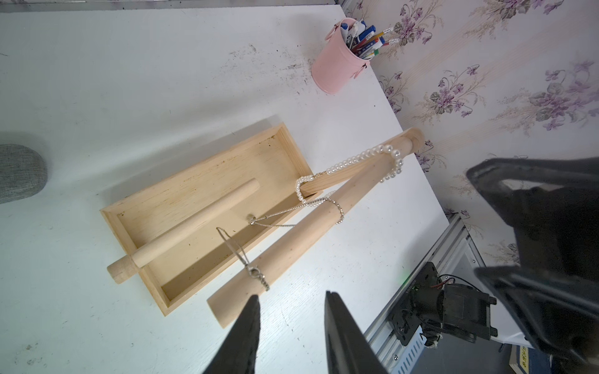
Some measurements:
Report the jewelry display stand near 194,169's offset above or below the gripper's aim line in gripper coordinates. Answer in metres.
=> The TCP, moving up or down in the gripper's frame to center on the jewelry display stand near 194,169, needs to go 0.037 metres down.
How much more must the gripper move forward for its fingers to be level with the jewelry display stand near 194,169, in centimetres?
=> 23.4 centimetres ahead.
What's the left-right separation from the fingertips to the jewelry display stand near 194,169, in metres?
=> 0.155 metres to the left to line up with the jewelry display stand near 194,169.
